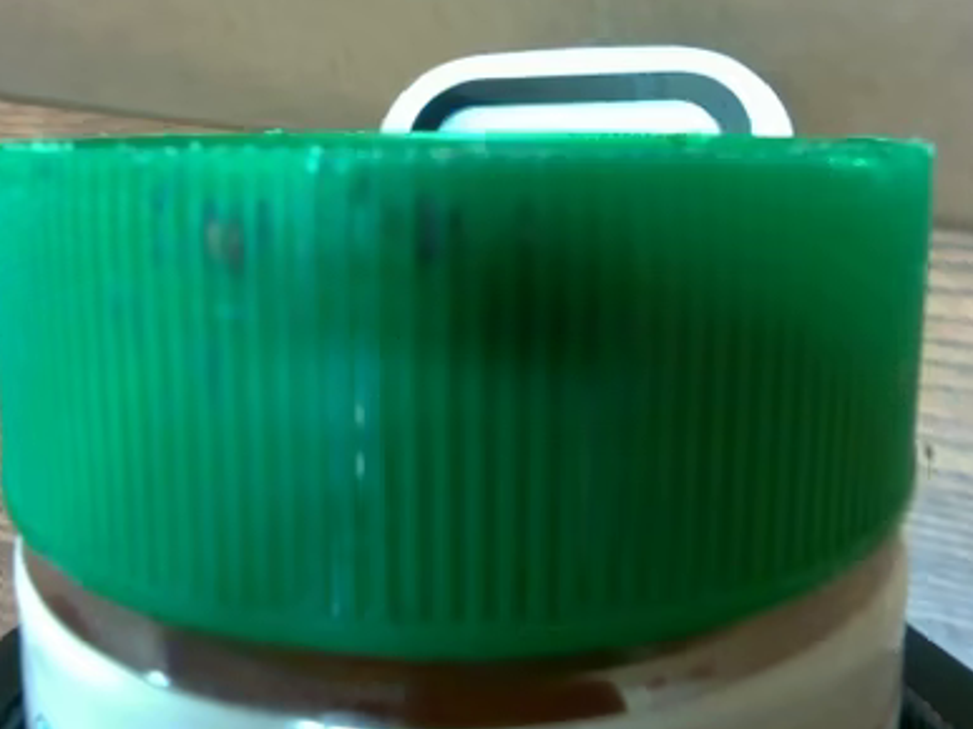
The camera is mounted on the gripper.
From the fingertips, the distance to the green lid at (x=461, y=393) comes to 5.2 centimeters.
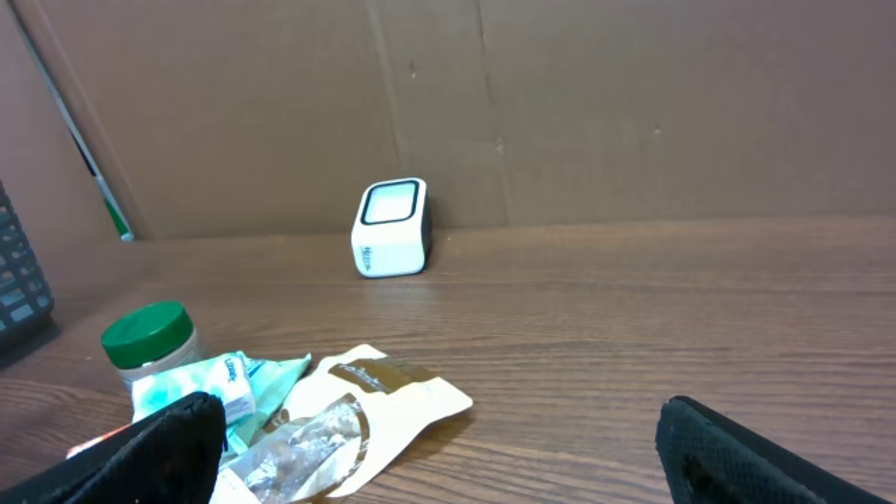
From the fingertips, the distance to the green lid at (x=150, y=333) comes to 36.7 centimeters.
